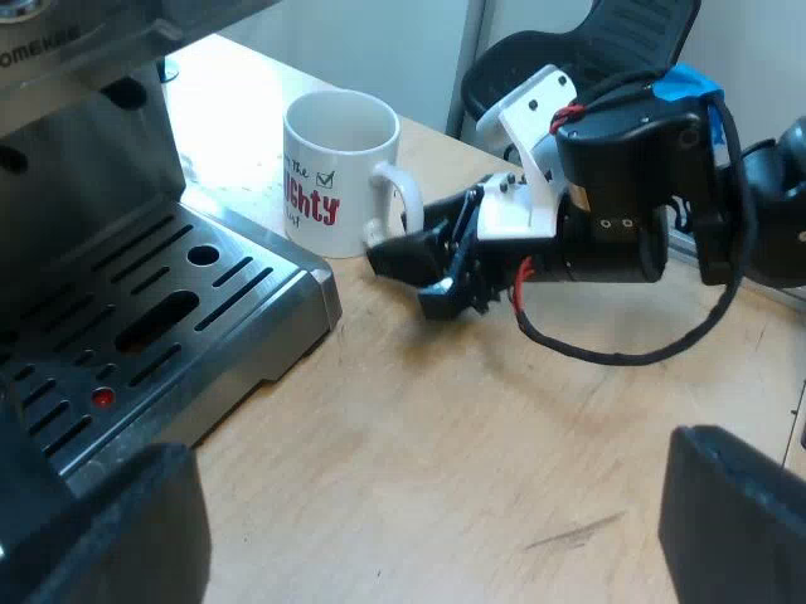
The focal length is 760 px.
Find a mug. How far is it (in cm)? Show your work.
Pixel: (330, 170)
Endpoints: (351, 90), (354, 255)
Apparent span = sqrt((354 - 351)**2 + (255 - 90)**2) = 165 px
True span ~ 11.9 cm
Distance = focal length * true span / apparent span = 760 * 11.9 / 165 = 54.8 cm
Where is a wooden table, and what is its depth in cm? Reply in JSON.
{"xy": [479, 466], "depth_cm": 45.3}
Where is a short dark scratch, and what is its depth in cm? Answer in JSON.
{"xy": [573, 534], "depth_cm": 43.0}
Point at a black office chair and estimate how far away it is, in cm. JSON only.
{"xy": [510, 63], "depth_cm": 131.0}
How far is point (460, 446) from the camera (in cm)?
46.2
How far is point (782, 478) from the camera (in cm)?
9.6
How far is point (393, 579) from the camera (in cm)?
39.8
